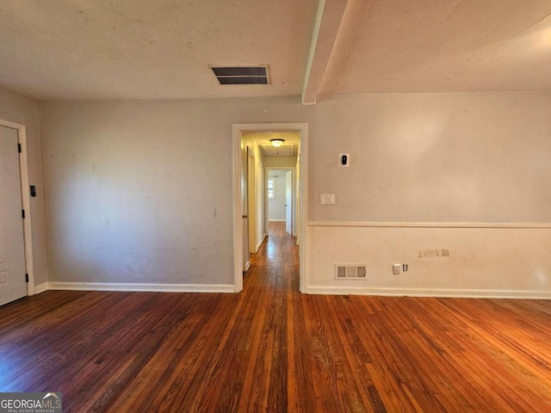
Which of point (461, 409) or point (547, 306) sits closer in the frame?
point (461, 409)

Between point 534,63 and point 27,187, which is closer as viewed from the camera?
point 534,63

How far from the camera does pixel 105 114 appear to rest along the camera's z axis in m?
2.80

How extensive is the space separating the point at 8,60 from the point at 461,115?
457 centimetres

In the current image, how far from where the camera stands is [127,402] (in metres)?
1.33

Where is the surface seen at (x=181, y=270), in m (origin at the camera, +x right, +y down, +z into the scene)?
(-1.22, 0.83, 2.89)

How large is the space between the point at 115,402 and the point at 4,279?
8.06 feet

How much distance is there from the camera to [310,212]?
9.14 feet

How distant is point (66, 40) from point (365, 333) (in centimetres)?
343

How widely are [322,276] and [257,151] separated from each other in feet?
11.0

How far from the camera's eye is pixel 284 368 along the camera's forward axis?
1.60 m

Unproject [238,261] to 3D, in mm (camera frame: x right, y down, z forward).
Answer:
(-480, 701, 2873)

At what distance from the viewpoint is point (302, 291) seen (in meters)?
2.80

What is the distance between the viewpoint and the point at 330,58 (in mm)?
1878

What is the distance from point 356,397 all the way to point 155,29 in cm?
280

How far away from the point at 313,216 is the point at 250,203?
6.00ft

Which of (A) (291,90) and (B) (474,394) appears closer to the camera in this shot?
(B) (474,394)

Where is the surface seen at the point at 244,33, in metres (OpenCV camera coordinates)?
(-0.23, -1.28, 1.66)

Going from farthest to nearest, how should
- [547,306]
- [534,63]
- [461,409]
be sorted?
[547,306]
[534,63]
[461,409]

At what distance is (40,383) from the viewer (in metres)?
1.46

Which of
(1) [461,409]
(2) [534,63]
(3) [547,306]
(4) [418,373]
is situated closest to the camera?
(1) [461,409]

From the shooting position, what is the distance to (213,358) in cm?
170

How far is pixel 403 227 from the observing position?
8.95ft
